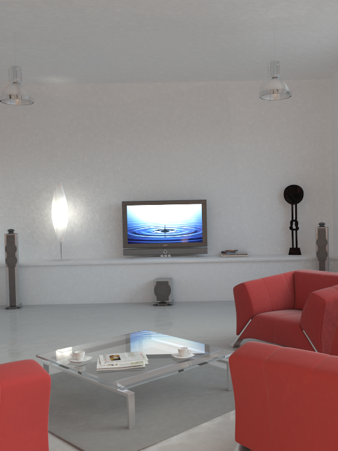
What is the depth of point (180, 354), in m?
3.932
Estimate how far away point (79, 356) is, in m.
3.893
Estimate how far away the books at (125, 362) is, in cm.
386.0
